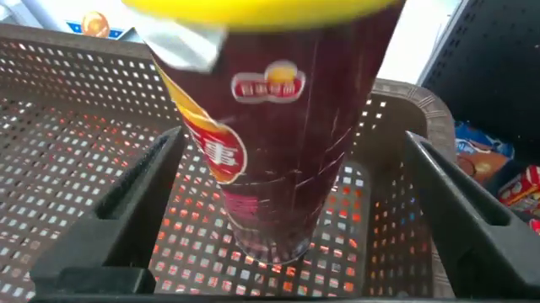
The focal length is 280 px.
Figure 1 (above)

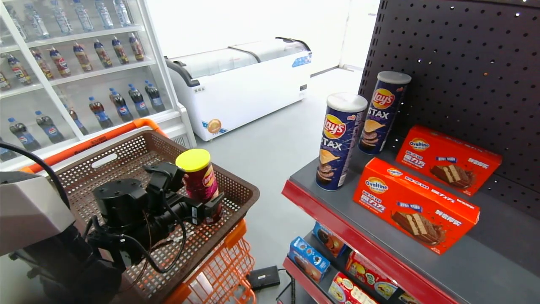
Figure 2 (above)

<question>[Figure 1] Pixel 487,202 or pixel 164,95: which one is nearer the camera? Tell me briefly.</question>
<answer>Looks like pixel 487,202.</answer>
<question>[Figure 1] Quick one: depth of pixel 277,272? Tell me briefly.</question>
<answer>The camera is 8.4 in from pixel 277,272.</answer>
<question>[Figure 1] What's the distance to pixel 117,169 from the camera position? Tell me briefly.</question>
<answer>Roughly 10.4 in.</answer>
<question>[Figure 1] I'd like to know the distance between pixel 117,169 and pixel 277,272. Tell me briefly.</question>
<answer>My estimate is 7.0 in.</answer>
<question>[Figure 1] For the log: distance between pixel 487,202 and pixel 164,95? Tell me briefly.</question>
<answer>Close to 9.8 in.</answer>
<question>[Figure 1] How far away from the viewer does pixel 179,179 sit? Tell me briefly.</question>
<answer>It's about 10.2 in away.</answer>
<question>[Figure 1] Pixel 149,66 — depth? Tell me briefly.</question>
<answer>Estimated at 9.3 in.</answer>
